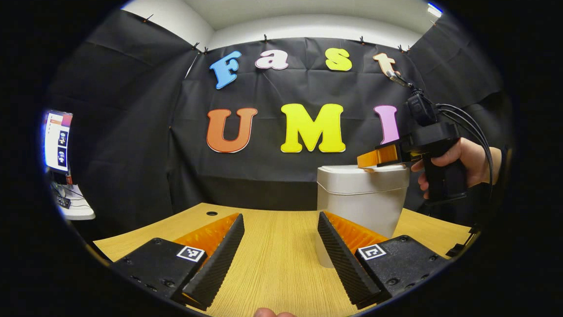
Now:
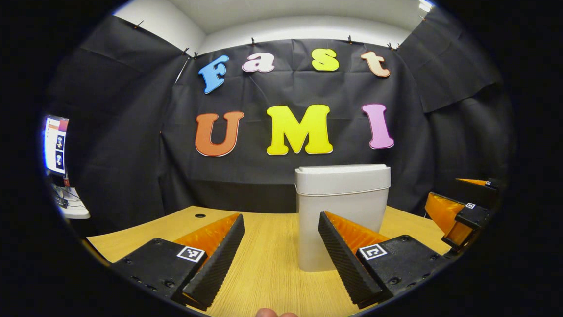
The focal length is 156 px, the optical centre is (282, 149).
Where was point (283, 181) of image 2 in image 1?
[297, 179]
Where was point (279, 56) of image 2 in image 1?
[292, 54]
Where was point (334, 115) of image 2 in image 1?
[347, 114]
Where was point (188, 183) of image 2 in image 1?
[198, 180]
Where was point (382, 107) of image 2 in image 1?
[393, 108]
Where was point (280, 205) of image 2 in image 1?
[293, 203]
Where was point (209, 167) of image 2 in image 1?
[221, 163]
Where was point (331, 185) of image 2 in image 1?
[360, 184]
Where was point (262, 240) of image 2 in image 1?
[278, 238]
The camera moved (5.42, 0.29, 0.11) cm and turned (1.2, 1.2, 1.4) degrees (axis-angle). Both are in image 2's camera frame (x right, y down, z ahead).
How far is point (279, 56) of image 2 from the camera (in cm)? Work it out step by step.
Same point in image 1: (292, 54)
Lens distortion: too large to triangulate
Depth: about 87.4 cm
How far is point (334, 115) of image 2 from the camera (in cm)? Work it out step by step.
Same point in image 1: (347, 114)
Lens distortion: too large to triangulate
Depth: about 80.0 cm
